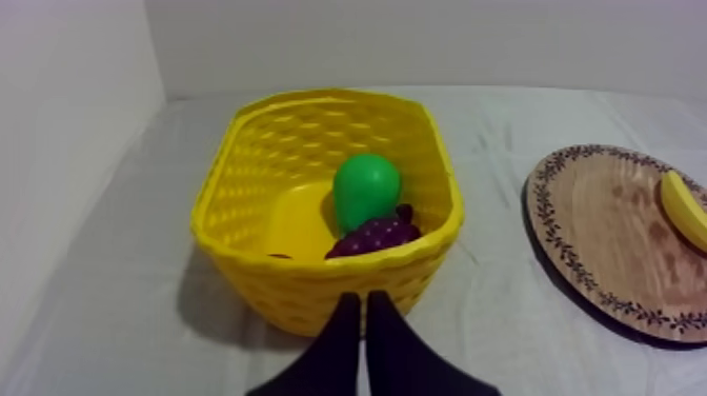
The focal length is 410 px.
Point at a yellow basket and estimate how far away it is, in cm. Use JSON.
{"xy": [315, 275], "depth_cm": 22.9}
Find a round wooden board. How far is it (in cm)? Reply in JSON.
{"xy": [610, 232], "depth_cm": 36.1}
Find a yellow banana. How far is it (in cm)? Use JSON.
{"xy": [685, 209], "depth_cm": 33.6}
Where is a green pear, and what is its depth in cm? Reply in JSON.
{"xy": [364, 187], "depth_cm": 36.1}
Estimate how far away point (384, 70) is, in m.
0.638
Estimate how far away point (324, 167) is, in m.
0.439
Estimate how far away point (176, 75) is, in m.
0.644
